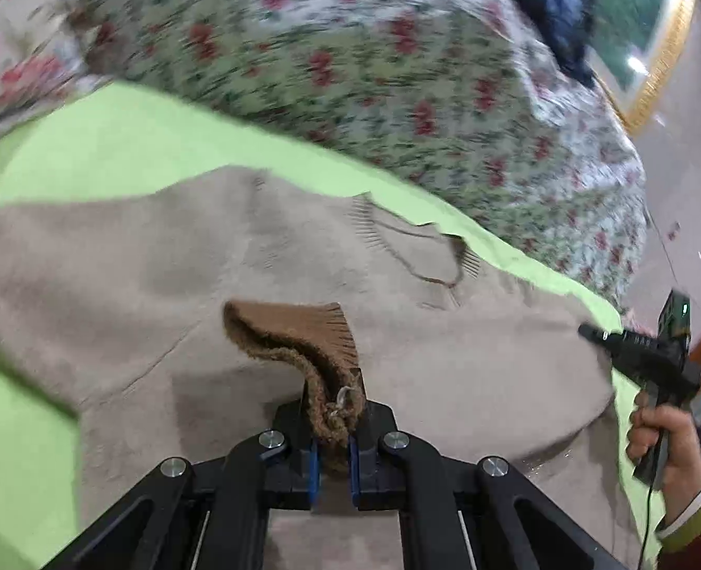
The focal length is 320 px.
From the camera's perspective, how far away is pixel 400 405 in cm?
19.0

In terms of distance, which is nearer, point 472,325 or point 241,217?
point 241,217

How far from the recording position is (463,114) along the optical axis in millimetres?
364

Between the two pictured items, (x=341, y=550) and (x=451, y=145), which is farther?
(x=451, y=145)

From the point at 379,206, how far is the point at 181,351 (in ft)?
0.801

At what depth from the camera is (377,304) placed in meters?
0.237

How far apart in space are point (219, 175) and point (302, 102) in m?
0.186

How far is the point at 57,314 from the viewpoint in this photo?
111 millimetres

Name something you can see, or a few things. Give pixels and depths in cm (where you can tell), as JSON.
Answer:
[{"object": "floral bedspread", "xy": [364, 63], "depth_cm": 30.2}, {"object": "lime-green sheet", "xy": [94, 141], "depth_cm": 19.1}, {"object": "neckline", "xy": [411, 251], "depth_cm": 30.7}, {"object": "brown ribbed cuff", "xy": [308, 345]}]

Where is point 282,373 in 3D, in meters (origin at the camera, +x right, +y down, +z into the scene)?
(-0.036, 0.047, 0.165)

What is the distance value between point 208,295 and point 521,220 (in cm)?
52.0

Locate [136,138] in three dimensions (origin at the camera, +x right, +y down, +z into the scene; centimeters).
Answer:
(-18.6, -13.3, 21.9)

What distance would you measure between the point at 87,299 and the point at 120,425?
0.230 feet

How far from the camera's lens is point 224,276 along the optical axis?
185 mm

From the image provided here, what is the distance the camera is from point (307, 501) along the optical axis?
0.063m

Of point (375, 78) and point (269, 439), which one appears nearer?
point (269, 439)

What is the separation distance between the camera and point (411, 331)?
24.1 cm

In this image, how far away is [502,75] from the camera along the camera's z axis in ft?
1.059
